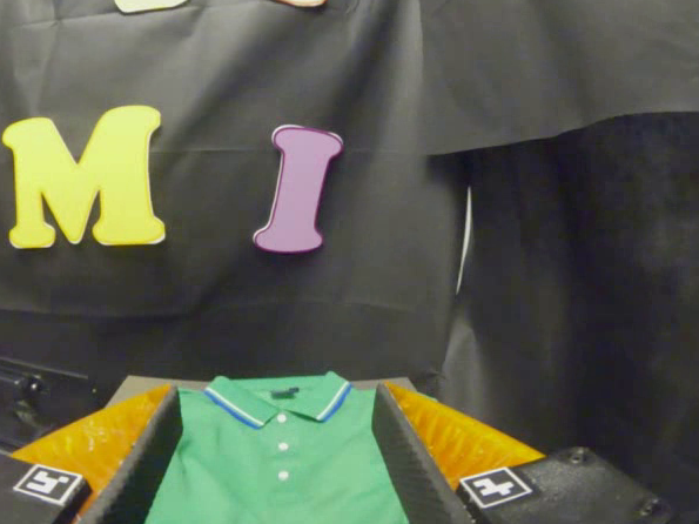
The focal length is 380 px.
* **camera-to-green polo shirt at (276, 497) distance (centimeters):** 23
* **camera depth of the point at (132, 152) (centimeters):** 62
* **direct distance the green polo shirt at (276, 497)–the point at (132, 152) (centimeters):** 70
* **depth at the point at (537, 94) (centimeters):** 41
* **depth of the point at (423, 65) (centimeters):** 69
